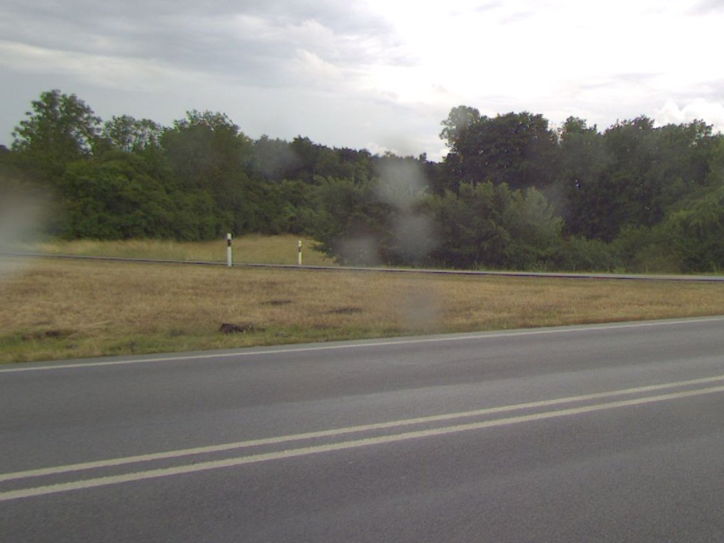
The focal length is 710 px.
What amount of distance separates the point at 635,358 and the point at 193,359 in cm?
501

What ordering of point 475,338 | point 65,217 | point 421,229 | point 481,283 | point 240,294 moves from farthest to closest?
point 65,217 → point 421,229 → point 481,283 → point 240,294 → point 475,338

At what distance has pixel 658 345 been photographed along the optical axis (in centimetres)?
901

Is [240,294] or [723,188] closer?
[240,294]

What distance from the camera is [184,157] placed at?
243 feet

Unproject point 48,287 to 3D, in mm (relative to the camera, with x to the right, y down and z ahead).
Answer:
(-6216, 288, 14971)

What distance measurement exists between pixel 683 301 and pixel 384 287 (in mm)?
6809

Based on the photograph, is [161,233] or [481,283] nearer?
[481,283]

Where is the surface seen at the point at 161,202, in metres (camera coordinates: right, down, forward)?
(-17.01, -5.80, 62.86)

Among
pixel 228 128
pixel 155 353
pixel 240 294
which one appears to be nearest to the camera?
pixel 155 353

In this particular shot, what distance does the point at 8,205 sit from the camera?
57.7 meters

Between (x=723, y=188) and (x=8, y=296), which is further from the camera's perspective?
(x=723, y=188)

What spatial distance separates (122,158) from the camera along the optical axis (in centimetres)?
6508

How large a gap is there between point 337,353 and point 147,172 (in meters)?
60.2

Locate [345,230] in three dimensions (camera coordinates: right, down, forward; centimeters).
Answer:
(-97, -253, 4628)

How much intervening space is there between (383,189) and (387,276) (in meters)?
26.3

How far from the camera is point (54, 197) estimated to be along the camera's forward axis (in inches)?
2320

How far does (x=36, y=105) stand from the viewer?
231ft

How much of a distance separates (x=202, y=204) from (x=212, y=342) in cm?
5952

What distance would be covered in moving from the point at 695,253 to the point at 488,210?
14851 mm

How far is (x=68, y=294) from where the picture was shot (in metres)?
14.2

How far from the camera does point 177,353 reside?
8.81m

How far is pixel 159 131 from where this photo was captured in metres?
78.0
